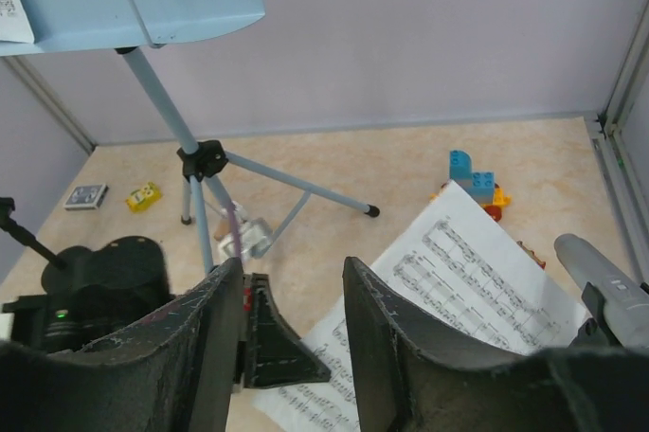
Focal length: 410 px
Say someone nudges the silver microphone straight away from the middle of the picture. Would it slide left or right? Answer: right
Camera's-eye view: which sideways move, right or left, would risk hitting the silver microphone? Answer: right
